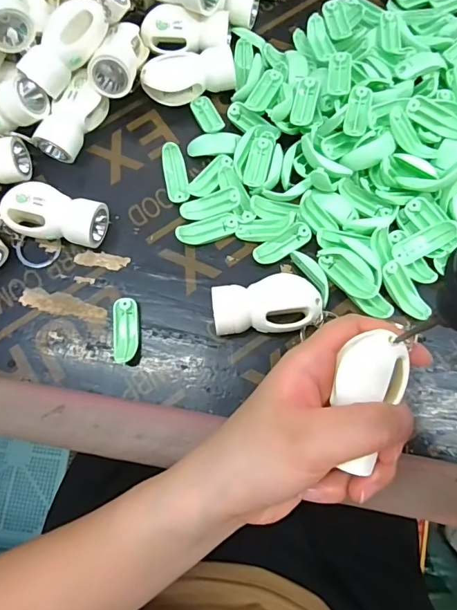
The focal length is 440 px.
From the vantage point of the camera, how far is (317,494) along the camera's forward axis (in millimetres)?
219

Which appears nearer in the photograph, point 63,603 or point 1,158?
point 63,603

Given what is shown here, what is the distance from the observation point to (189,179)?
12.04 inches

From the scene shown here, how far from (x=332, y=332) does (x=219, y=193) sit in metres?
0.129

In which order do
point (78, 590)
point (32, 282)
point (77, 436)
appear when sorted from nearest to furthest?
point (78, 590) → point (77, 436) → point (32, 282)

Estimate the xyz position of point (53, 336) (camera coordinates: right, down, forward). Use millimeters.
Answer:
(-113, 19, 289)

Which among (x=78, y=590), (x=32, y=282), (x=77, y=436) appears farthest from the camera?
(x=32, y=282)

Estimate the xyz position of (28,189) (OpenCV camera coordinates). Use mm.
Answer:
(-128, -75, 278)

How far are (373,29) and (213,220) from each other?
18.8 centimetres

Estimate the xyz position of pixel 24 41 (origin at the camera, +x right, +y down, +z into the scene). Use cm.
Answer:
(-13.0, -16.9, 27.0)

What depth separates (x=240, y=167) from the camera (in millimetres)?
299

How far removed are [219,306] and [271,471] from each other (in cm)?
9.8

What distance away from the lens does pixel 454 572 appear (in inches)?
31.29

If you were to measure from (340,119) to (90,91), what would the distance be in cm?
17.0

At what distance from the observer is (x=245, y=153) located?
11.76 inches

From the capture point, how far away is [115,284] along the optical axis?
29.5cm

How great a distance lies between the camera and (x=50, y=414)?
0.267 metres

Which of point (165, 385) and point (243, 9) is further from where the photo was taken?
point (243, 9)

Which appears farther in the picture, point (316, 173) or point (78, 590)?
point (316, 173)

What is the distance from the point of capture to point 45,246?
0.991ft

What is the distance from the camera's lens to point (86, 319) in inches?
11.44

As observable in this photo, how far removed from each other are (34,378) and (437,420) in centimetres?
25.1

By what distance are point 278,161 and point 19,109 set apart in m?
0.174
